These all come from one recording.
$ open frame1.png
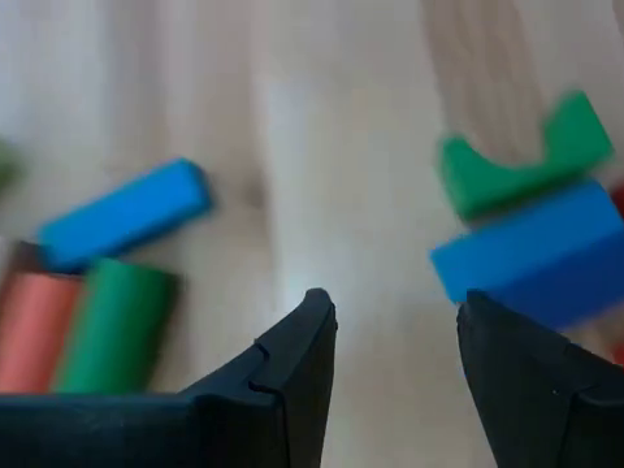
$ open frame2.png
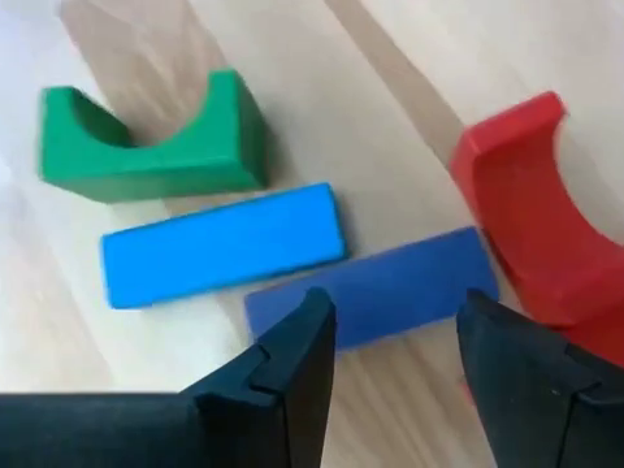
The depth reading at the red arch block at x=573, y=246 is 11.9 centimeters.
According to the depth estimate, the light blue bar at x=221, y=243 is 13.5 centimeters from the camera.
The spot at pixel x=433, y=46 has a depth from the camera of 15.2 centimeters.
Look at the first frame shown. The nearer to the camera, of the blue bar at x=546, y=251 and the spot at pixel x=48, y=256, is the blue bar at x=546, y=251.
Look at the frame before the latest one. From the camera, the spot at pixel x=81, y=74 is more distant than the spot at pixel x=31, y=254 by 3.4 centimeters.
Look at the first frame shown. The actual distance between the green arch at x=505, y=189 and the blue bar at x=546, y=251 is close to 2.9 centimeters.
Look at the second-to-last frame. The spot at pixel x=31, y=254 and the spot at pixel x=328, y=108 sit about 15.2 centimeters from each other.
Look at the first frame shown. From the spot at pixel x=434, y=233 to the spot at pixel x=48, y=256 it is 17.7 centimeters.
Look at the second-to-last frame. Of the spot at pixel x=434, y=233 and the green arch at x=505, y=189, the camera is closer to the green arch at x=505, y=189.
